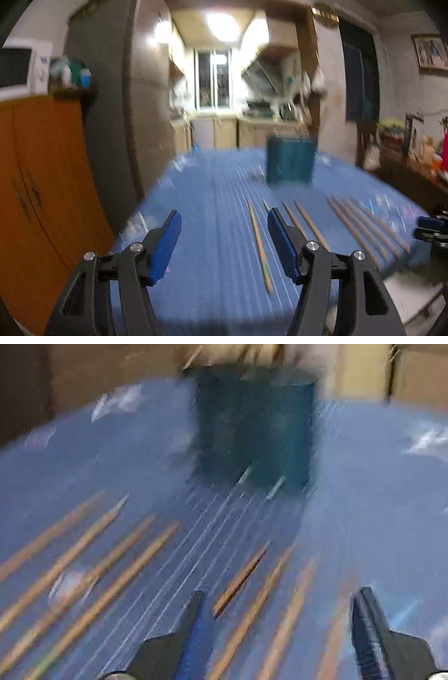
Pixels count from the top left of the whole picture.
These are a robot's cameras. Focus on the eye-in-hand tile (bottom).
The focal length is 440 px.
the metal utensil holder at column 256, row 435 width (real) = 5.2 inches
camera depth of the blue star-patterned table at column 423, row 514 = 17.9 inches
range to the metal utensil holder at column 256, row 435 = 17.9 inches
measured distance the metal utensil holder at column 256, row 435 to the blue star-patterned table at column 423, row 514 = 7.8 inches
